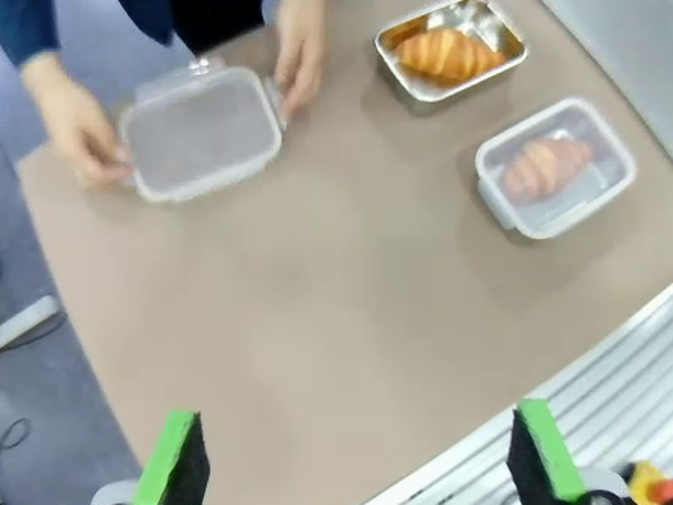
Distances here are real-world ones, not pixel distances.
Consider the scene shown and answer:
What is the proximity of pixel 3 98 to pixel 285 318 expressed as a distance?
178.0 cm

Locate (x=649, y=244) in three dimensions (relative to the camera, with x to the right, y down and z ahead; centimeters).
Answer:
(41.2, -1.3, 64.8)

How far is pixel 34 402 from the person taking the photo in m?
1.457

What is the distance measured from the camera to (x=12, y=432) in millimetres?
1430

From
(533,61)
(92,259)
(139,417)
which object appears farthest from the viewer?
(533,61)

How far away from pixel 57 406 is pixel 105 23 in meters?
1.377

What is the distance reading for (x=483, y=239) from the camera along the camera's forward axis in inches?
25.56

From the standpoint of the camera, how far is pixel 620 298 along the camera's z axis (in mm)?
627

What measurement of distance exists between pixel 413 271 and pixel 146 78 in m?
1.492

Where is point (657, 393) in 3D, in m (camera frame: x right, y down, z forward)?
(0.487, 0.213, 0.724)

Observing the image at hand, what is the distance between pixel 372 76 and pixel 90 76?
1.467m

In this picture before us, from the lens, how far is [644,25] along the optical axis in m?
0.756

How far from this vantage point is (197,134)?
0.654 meters

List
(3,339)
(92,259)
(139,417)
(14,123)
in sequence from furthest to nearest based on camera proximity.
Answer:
(14,123), (3,339), (92,259), (139,417)

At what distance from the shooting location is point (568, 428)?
0.712 m

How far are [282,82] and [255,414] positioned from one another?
378 millimetres

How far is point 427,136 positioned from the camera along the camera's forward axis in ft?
2.256

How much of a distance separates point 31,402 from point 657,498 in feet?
5.281

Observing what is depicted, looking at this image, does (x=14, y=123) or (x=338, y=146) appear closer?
(x=338, y=146)

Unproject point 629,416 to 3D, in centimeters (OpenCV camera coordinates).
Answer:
(43.4, 24.2, 71.5)

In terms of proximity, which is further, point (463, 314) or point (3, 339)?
point (3, 339)

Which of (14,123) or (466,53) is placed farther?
(14,123)

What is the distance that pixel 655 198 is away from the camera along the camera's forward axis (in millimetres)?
667
